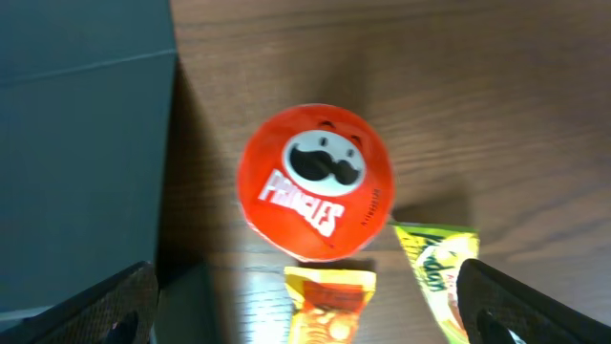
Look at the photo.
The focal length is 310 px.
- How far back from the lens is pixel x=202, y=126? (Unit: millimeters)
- About 244 mm
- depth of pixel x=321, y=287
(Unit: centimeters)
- About 22.3 cm
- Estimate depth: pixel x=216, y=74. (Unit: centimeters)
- About 24.3 cm
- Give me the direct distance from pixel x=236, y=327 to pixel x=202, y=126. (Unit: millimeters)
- About 160 mm
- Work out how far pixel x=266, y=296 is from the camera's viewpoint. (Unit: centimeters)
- About 24.1 cm
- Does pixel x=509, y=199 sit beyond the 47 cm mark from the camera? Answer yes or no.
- No
